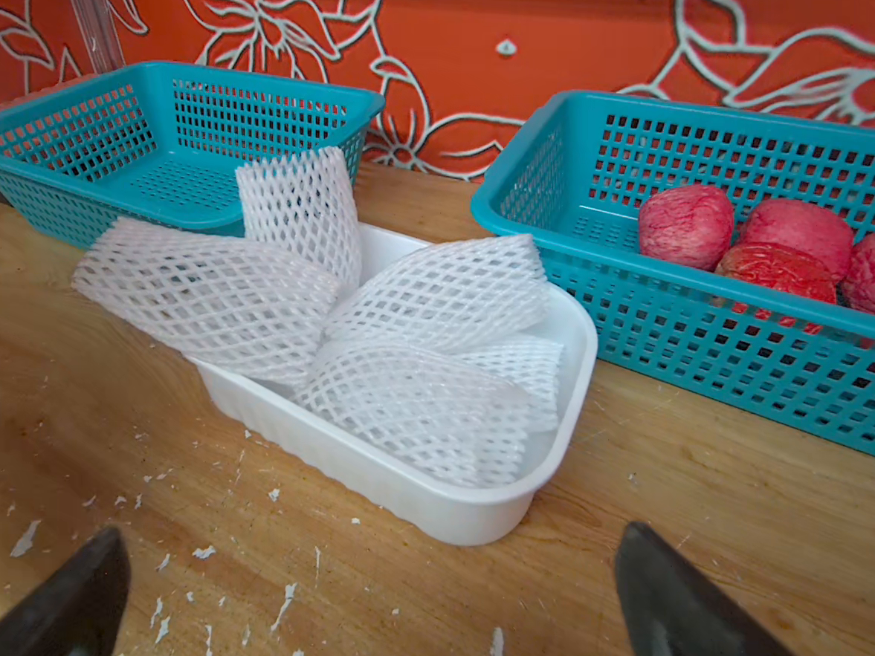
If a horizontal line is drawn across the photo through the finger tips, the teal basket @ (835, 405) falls above it.
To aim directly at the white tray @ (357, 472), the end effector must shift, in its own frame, down.
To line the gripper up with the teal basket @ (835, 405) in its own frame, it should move 259 mm to the right and 104 mm down.
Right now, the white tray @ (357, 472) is 174 mm from the gripper tips.
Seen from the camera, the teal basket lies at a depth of 283 mm.
